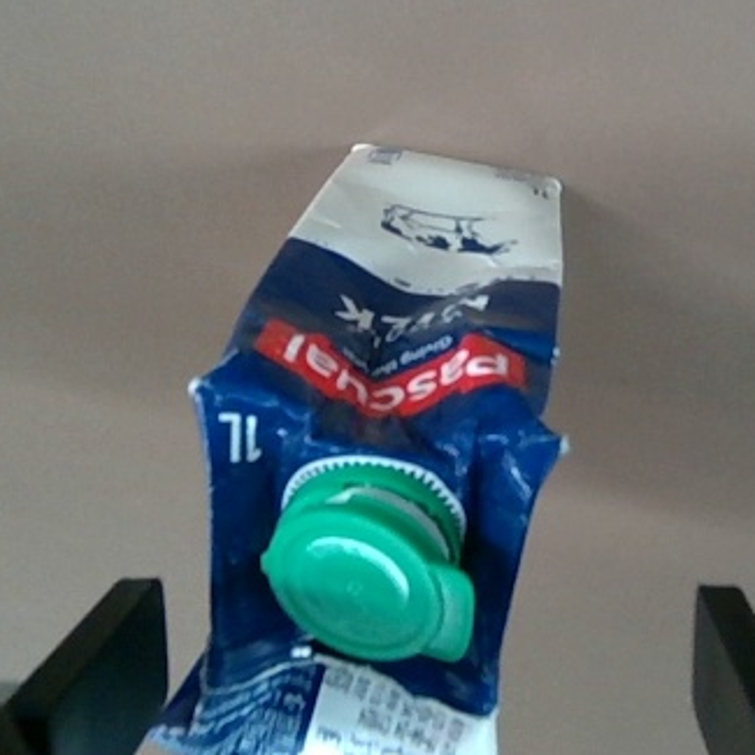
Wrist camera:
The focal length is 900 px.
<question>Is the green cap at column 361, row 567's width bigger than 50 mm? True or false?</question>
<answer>False</answer>
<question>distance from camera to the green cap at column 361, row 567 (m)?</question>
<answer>It's 0.140 m away.</answer>
